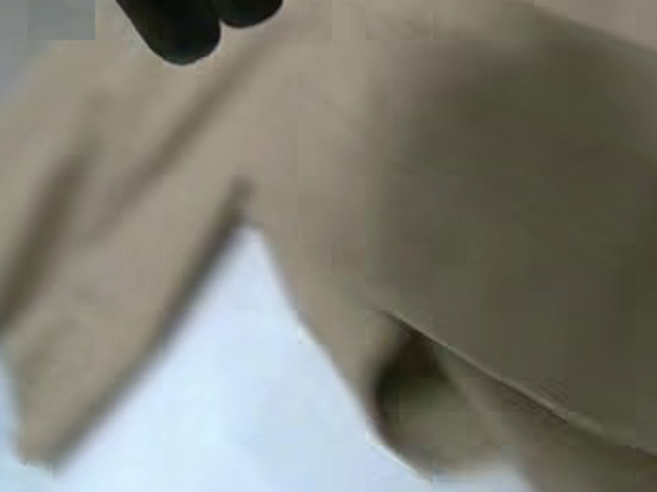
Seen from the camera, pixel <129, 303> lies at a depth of 381 millimetres.
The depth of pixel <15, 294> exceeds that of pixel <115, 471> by 113 millimetres.
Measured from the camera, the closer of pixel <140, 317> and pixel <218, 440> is pixel <218, 440>.
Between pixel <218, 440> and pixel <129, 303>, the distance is 97 millimetres.
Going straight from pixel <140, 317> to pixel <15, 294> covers 114 millimetres.
